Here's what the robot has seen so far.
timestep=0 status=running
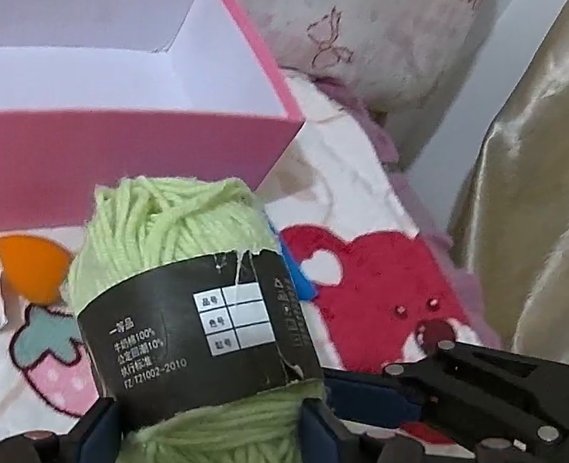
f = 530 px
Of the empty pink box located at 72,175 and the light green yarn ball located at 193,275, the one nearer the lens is the light green yarn ball.
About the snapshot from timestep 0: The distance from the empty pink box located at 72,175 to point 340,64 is 37 cm.
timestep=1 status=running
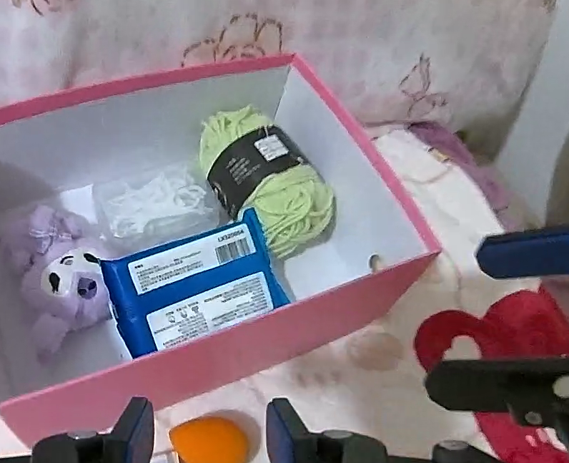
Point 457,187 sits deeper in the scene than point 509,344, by 9 cm.
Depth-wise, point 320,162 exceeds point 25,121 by 10 cm.
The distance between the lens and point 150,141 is 41 cm.
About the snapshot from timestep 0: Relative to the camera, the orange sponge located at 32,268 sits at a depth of 28 cm.
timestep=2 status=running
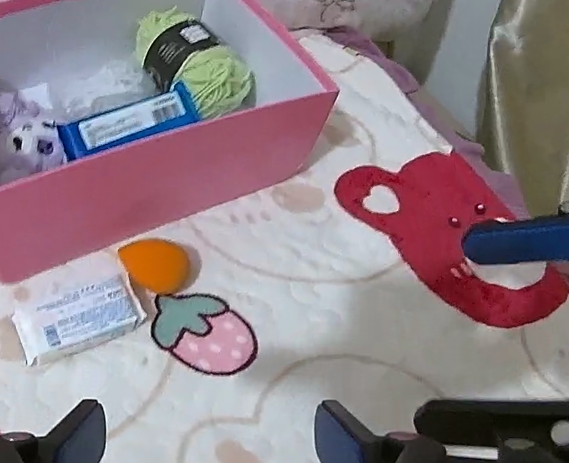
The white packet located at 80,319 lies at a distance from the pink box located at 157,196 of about 11 cm.
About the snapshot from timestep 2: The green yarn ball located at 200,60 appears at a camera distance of 44 cm.
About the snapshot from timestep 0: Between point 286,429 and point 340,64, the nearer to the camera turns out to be point 286,429.
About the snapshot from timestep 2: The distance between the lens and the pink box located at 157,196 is 38 cm.
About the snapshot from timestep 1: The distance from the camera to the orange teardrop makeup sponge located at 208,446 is 30 cm.
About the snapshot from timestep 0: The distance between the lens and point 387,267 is 46 cm.
